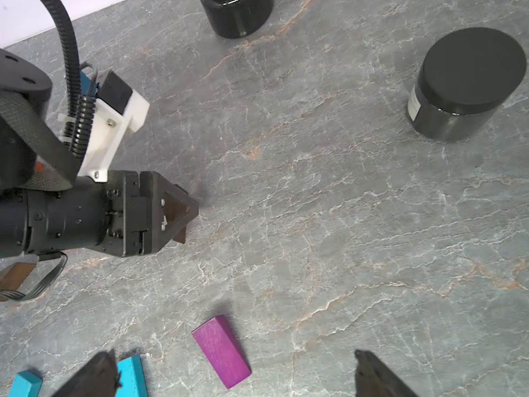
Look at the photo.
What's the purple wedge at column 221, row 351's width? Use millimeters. Looks like 34 millimeters.
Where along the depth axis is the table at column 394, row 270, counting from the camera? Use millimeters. Close to 265 millimeters.
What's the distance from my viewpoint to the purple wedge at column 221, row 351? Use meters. About 0.277 meters from the camera.
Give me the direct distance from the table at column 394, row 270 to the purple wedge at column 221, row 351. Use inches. About 7.0 inches, straight-line.
